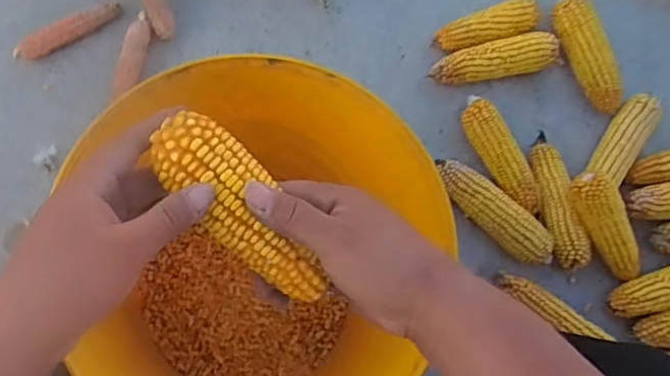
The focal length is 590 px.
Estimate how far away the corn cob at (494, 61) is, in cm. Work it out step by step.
Edge pixels: (429, 75), (560, 48)
Physical size ~ 18.0 cm
Size in pixels = sqrt((560 - 429)**2 + (75 - 48)**2) = 134 px
Distance from the camera = focal length * physical size / size in pixels = 590 * 18.0 / 134 = 79.3 cm
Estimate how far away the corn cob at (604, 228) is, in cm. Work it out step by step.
Edge pixels: (584, 174), (633, 278)
Physical size ~ 14.3 cm
Size in pixels = sqrt((633 - 584)**2 + (278 - 174)**2) = 115 px
Distance from the camera = focal length * physical size / size in pixels = 590 * 14.3 / 115 = 73.4 cm
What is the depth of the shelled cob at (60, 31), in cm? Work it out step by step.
Edge pixels: (14, 56), (120, 4)
Physical size ~ 16.0 cm
Size in pixels = sqrt((120 - 14)**2 + (56 - 4)**2) = 118 px
Distance from the camera = focal length * physical size / size in pixels = 590 * 16.0 / 118 = 80.0 cm
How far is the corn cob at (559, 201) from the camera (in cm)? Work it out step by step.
Edge pixels: (538, 133), (580, 268)
Physical size ~ 18.1 cm
Size in pixels = sqrt((580 - 538)**2 + (268 - 133)**2) = 141 px
Distance from the camera = focal length * physical size / size in pixels = 590 * 18.1 / 141 = 75.7 cm
